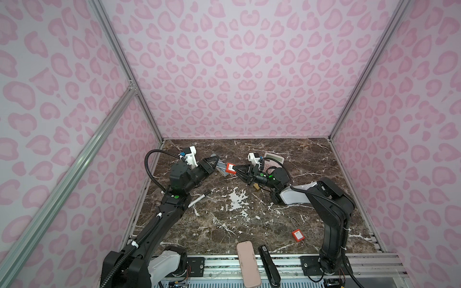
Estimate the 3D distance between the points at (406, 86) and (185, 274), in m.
1.18
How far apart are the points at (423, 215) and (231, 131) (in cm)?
99.5
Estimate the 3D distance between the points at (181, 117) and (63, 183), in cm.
68.8
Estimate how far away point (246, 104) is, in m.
1.07
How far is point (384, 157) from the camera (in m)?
0.84
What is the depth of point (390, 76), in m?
0.80
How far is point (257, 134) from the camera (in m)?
1.25
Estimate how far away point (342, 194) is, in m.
0.54
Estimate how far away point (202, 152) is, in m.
1.16
